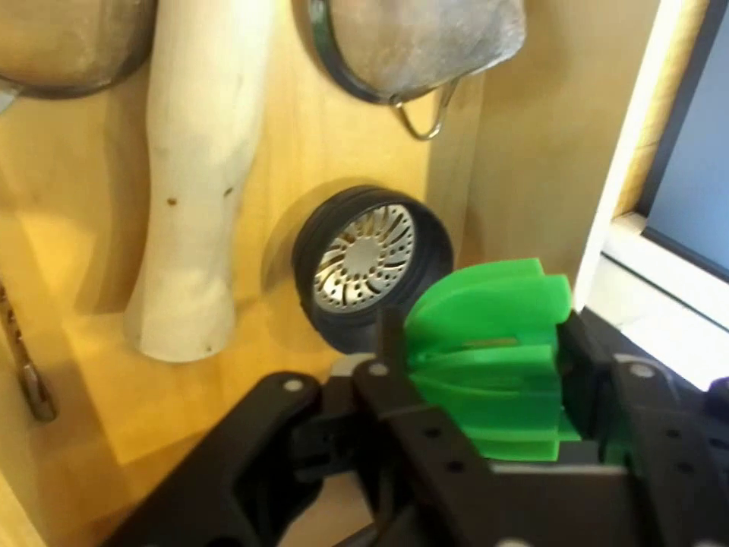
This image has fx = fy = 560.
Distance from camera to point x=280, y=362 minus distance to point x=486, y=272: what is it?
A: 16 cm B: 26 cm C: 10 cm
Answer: A
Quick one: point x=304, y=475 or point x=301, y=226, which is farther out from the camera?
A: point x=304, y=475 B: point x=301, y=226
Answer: B
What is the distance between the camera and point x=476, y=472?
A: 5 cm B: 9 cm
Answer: B
